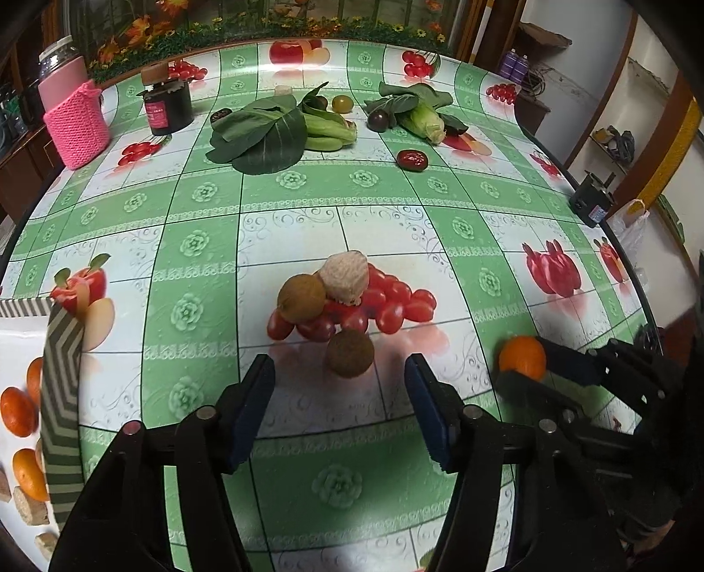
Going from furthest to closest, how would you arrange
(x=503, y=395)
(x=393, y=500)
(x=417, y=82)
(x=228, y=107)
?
(x=417, y=82) > (x=228, y=107) > (x=503, y=395) > (x=393, y=500)

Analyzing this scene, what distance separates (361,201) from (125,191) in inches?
8.40

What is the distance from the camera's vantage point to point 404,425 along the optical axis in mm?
119

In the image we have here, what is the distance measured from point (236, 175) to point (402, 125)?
19.9 cm

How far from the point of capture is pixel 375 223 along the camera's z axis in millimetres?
183

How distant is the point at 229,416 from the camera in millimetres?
75

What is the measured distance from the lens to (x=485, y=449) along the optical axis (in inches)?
2.27

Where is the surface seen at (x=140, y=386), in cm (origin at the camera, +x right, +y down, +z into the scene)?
(-10.6, 5.2, 10.9)

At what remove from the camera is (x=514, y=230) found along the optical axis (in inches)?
8.17

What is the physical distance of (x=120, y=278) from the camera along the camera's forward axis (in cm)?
13.7

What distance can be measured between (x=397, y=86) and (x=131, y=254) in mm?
328

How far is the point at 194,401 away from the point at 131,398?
1.60 inches

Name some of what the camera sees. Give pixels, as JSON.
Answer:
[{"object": "striped tray", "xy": [61, 395]}]

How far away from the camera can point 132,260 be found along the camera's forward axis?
145 mm

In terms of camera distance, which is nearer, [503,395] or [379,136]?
[503,395]

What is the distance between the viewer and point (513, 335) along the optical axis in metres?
0.151

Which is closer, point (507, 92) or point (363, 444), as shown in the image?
point (363, 444)

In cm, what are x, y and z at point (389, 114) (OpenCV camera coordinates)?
(5.4, -18.9, 24.6)
